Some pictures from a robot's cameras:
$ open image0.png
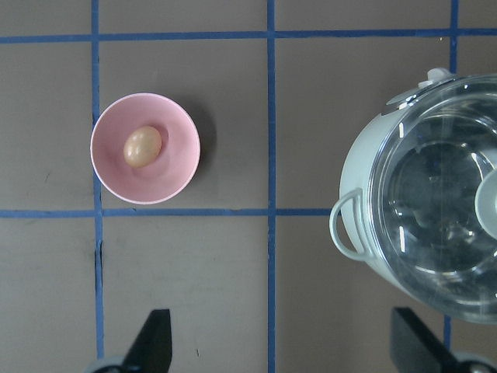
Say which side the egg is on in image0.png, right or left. left
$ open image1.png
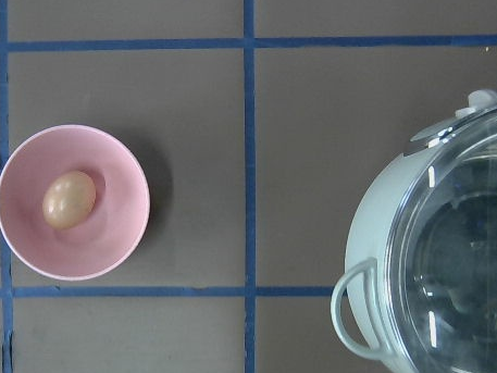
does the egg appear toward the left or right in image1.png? left
